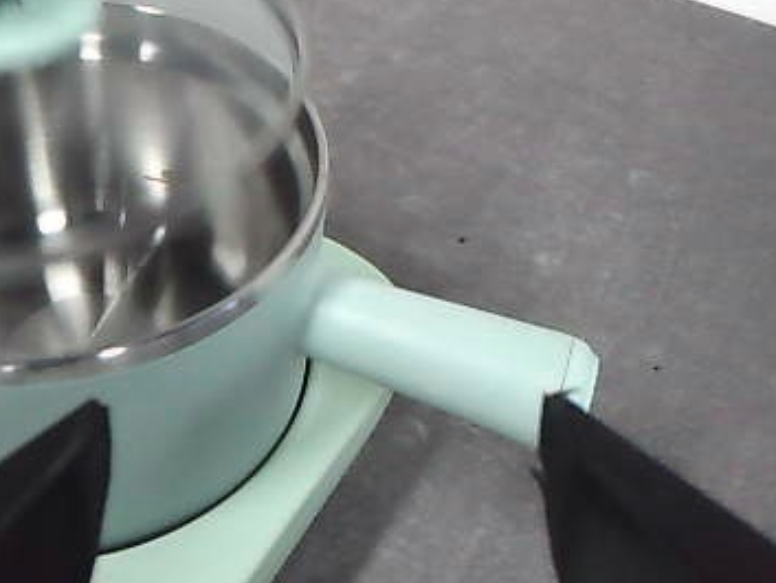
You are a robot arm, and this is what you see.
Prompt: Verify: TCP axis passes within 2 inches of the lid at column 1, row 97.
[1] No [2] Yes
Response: [1] No

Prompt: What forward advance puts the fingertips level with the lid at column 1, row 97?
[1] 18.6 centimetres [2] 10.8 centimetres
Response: [1] 18.6 centimetres

